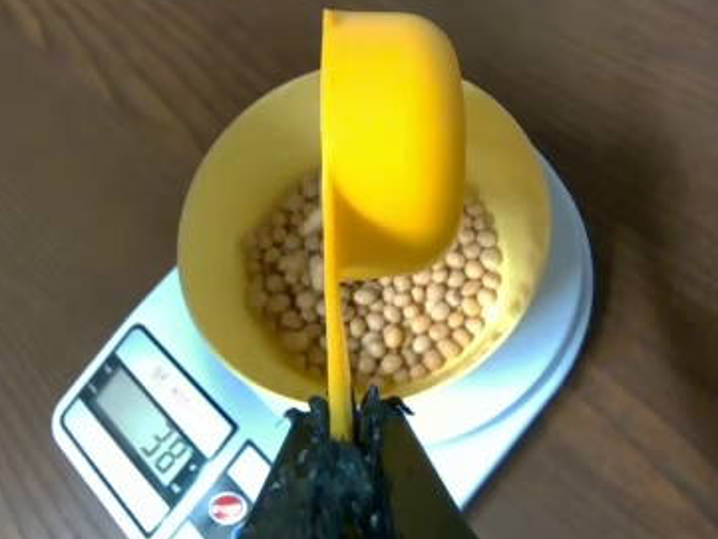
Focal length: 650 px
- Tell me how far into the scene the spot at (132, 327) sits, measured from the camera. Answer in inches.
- Roughly 10.8 in.
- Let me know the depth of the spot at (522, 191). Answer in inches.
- Roughly 8.0 in.
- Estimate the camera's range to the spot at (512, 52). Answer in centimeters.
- Roughly 31.0 cm.
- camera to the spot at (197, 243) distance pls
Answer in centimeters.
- Roughly 21.9 cm.
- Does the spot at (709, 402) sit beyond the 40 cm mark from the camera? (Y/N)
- N.
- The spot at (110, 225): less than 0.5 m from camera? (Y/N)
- Y.
